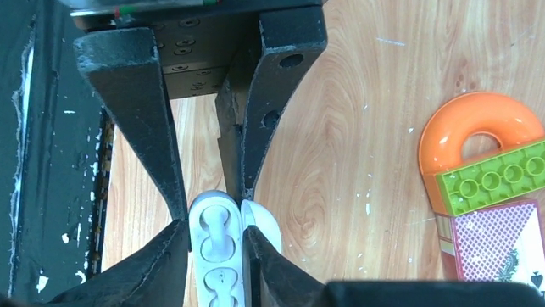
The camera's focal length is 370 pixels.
(1) sideways move needed to align with the green block at [540, 164]? I need it in mm.
Solution: right 225 mm
